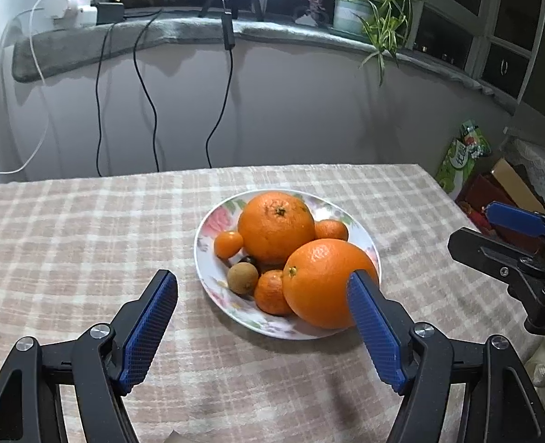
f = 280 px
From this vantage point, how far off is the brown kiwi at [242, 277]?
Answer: 22.5 cm.
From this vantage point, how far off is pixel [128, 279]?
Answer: 24.2 cm.
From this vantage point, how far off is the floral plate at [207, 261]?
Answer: 24.2 cm.
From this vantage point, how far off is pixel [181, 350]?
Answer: 20.3 cm.
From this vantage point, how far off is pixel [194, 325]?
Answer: 22.3 cm.
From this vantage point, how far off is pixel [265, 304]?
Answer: 22.2 cm.
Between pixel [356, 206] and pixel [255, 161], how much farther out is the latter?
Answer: 23.6 cm.
